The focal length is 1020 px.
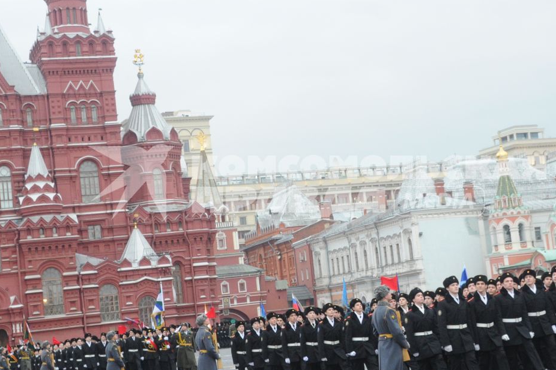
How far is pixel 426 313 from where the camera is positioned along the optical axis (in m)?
16.1

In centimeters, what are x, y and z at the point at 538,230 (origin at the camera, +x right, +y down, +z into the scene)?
(1951, 344, 7532)

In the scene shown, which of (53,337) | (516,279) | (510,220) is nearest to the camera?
(516,279)

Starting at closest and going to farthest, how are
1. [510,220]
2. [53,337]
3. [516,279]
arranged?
[516,279] → [53,337] → [510,220]

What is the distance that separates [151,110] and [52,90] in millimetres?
7910

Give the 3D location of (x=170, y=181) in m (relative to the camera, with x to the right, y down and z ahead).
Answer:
(-7.09, -0.22, 67.69)

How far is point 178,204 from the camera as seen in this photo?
66.5m

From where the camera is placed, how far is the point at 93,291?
59.8 metres

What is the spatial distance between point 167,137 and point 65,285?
13.6 meters

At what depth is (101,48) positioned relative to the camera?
2575 inches

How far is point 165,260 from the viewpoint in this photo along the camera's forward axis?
6230 centimetres

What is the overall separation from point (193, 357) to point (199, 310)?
3502 cm

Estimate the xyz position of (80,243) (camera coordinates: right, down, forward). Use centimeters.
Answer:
(-1214, 360, 6290)

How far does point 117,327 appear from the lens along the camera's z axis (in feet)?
192

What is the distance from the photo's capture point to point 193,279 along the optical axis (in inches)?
2532

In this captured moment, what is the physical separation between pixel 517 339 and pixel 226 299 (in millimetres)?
62807

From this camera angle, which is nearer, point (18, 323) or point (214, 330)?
point (214, 330)

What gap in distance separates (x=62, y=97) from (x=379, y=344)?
53565 millimetres

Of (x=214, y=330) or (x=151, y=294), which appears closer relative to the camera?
(x=214, y=330)

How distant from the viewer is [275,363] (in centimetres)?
2102

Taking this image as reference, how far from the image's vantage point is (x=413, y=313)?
16.3 m

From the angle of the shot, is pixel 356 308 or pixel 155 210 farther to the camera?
pixel 155 210

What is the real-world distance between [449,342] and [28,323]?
46.6 m
